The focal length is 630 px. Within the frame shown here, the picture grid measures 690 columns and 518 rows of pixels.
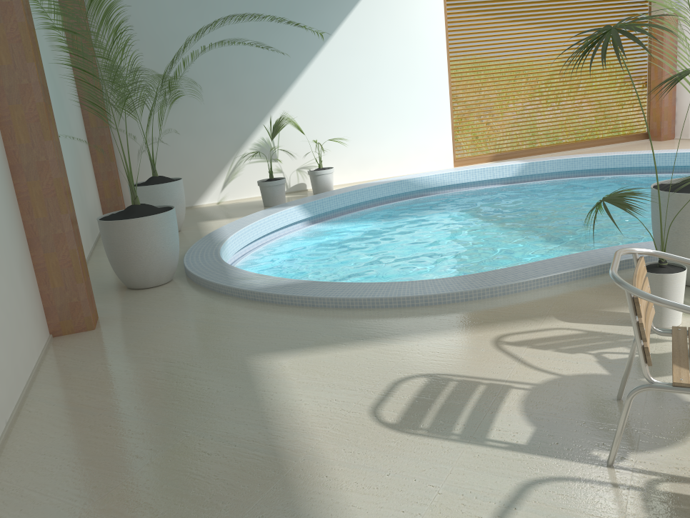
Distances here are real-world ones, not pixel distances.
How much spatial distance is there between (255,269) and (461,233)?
2.41 meters

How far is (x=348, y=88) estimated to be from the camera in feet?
33.1

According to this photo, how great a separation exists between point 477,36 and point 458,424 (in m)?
9.53

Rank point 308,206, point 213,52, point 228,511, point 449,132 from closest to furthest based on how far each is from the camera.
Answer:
point 228,511
point 308,206
point 213,52
point 449,132

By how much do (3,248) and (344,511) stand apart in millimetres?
2669

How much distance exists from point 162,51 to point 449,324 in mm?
7081

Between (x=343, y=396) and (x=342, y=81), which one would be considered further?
(x=342, y=81)

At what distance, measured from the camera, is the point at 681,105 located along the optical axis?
11.4 meters

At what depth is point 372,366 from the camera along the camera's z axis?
3492 mm

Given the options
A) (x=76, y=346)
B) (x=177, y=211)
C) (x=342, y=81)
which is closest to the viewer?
(x=76, y=346)

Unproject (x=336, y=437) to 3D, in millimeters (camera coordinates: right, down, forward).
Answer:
(-40, 792, 2808)

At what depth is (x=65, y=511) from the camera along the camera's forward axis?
249 centimetres

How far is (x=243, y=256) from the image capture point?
7376 mm

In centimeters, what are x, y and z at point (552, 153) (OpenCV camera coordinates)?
(372, -188, 1134)

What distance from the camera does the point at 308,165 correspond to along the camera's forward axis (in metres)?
10.2

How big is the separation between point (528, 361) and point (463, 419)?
0.69 m

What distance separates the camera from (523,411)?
2.85 meters

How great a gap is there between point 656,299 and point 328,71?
8491 mm

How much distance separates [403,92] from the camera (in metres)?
10.3

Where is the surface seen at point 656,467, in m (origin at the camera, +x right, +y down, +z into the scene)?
(1.16, 0.78, 2.36)

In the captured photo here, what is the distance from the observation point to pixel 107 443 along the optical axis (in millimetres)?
2979

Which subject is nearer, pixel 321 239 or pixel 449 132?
pixel 321 239

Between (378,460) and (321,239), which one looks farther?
(321,239)
